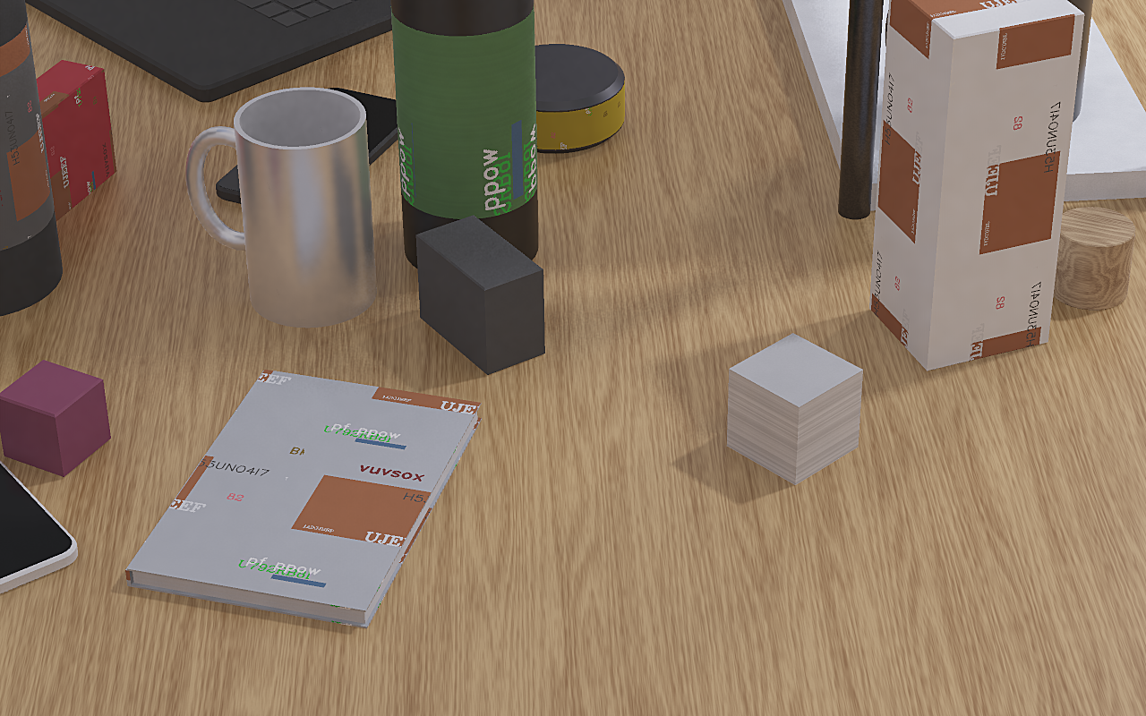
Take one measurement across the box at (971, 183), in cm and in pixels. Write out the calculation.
True span ≈ 9.7 cm
Edges: (877, 177), (1065, 189)
Span in the image = √((1065 - 877)² + (189 - 177)²) = 188 px
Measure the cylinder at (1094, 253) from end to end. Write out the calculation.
True span ≈ 5.6 cm
Edges: (1089, 309), (1100, 208)
Span in the image = √((1100 - 1089)² + (309 - 208)²) = 102 px
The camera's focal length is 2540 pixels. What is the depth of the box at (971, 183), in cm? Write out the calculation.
Distance = focal length × true span / span in the image = 2540 × 9.7 / 188 = 131.1 cm
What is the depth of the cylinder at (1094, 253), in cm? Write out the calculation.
Distance = focal length × true span / span in the image = 2540 × 5.6 / 102 = 139.5 cm
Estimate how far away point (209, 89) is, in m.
1.578
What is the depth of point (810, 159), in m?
1.516
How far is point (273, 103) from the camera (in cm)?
136.0
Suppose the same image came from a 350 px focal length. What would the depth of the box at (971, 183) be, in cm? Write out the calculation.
Distance = focal length × true span / span in the image = 350 × 9.7 / 188 = 18.1 cm
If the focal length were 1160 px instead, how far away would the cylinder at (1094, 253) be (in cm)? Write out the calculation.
Distance = focal length × true span / span in the image = 1160 × 5.6 / 102 = 63.7 cm
